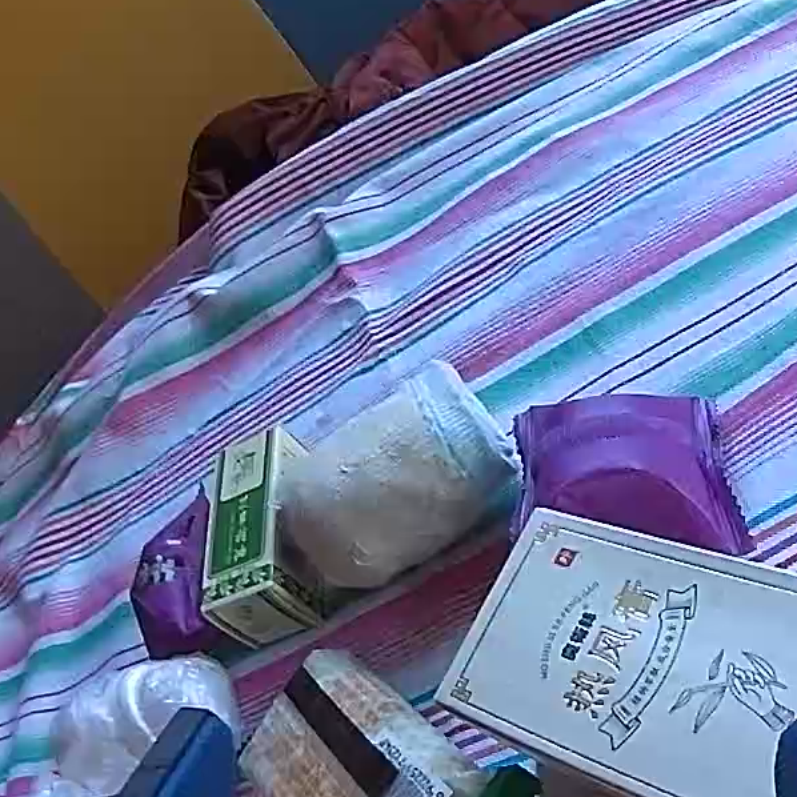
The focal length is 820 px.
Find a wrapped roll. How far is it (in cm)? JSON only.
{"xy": [396, 480], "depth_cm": 23.6}
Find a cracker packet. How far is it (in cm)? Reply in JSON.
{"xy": [348, 793], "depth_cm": 18.7}
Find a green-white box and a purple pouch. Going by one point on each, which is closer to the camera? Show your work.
Green-white box: at (248, 541), depth ≈ 26.6 cm
Purple pouch: at (623, 469), depth ≈ 20.8 cm
Comparison: 20.8 < 26.6
Closer to the camera: purple pouch
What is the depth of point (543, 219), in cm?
32.7
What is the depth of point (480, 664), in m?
0.174
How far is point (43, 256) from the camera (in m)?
0.845
